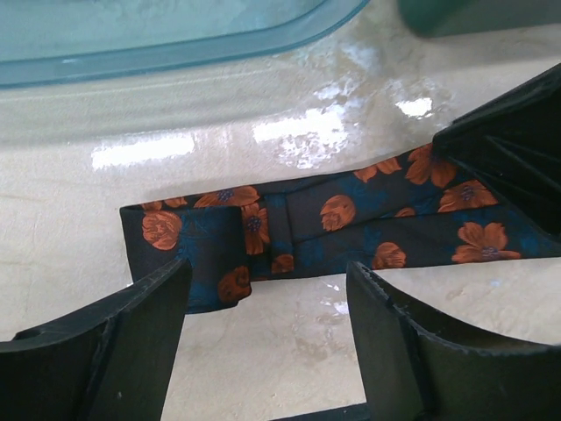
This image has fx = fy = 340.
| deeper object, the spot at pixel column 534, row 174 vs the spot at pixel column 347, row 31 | The spot at pixel column 347, row 31. |
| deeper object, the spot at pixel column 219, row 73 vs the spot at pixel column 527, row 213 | The spot at pixel column 219, row 73. |
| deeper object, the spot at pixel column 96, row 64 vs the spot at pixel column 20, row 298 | The spot at pixel column 20, row 298. |
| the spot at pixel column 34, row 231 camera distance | 8.8 inches. |
